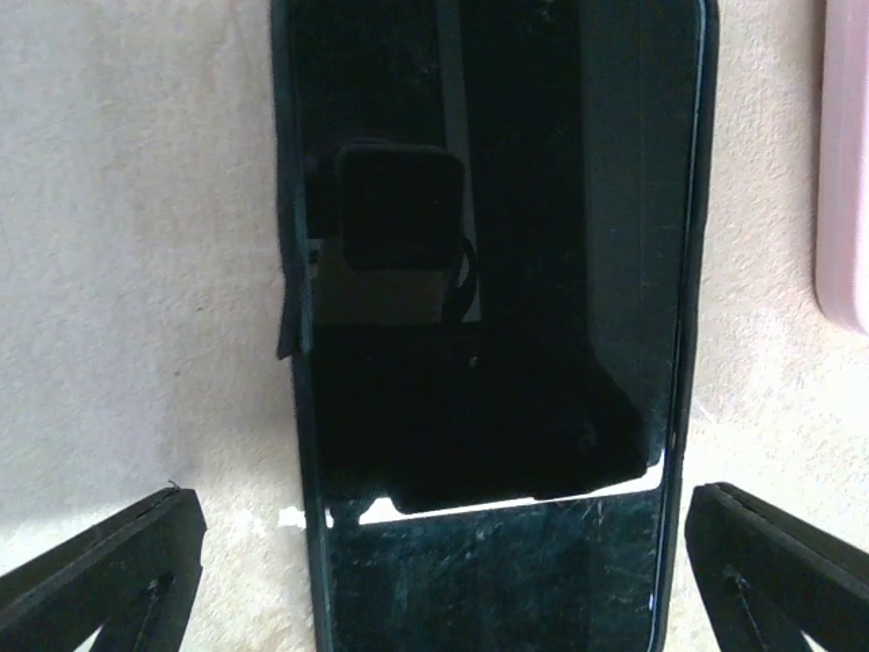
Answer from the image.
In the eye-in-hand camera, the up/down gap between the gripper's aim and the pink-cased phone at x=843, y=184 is 5.2 centimetres up.
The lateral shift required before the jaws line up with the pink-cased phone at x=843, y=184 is 8.1 centimetres right.
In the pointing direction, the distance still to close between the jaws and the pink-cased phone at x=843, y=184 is 3.7 centimetres.
